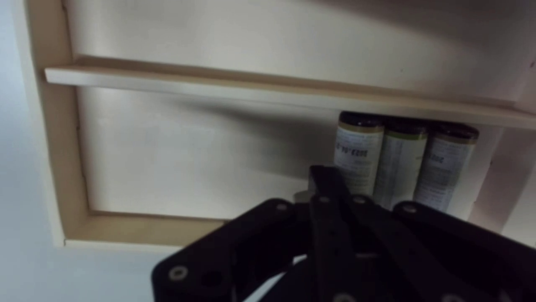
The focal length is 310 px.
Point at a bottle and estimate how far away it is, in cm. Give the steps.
Pixel: (357, 155)
Endpoints: (334, 150), (379, 157)
Span in the image = sqrt((379 - 334)^2 + (157 - 150)^2) = 46 px
Actual span: about 2.3 cm
Depth = focal length * actual span / span in the image = 310 * 2.3 / 46 = 15.5 cm
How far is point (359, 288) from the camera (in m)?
0.073
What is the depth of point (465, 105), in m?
0.168
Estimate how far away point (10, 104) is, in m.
0.160
